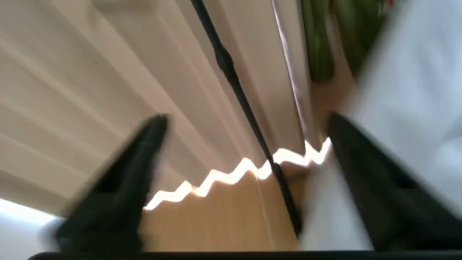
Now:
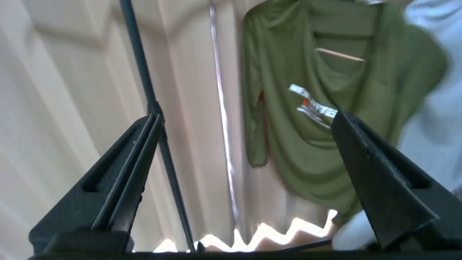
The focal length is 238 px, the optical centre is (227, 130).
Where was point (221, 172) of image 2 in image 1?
[287, 95]
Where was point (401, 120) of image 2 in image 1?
out of view
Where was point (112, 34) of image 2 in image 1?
out of view
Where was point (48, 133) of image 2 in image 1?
[129, 96]
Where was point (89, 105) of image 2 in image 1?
[155, 62]
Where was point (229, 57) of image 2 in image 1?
out of view
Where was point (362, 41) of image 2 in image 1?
out of view
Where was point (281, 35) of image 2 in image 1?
out of view
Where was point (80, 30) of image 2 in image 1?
out of view
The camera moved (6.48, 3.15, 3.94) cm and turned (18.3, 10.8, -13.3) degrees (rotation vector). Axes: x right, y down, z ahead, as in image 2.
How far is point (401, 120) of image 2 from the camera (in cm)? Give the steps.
Match in image 1: out of view, so can't triangulate
Depth: about 46.8 cm
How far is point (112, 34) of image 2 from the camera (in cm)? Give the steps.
Match in image 1: out of view, so can't triangulate
Depth: about 56.4 cm
